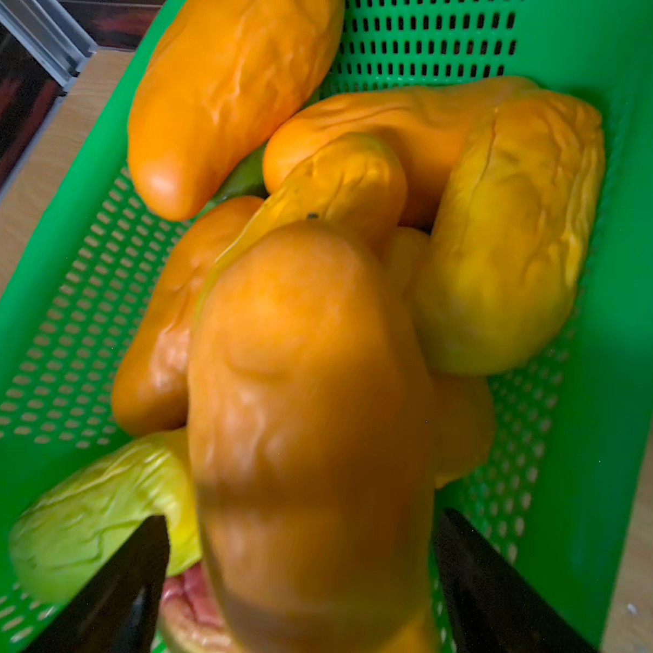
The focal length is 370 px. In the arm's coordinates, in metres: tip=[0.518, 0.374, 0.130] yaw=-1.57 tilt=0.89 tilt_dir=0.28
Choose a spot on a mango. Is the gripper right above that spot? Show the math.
Mango: at (305, 424)
Going straight down, the gripper lands at: (294, 532)
Offset right in the image ≈ 0.009 m
Offset up in the image ≈ 0.023 m
Image right, in the arm's axes = (cos(yaw), sin(yaw)) = (cos(-1.57), sin(-1.57)) = (0.001, -1.000)
Image up, in the arm's axes = (-sin(yaw), cos(yaw)) = (1.000, 0.001)
Move = offset right × image right + offset up × image up = 0.009 × (0.001, -1.000) + 0.023 × (1.000, 0.001) = (0.023, -0.009) m
Goal = tip + move = (0.518, 0.374) + (0.023, -0.009) = (0.541, 0.365) m
Distance to move = √(0.023² + (-0.009)²) = 0.025 m
Lined up (within 0.02 m)? 0.025 ≥ 0.02, so no
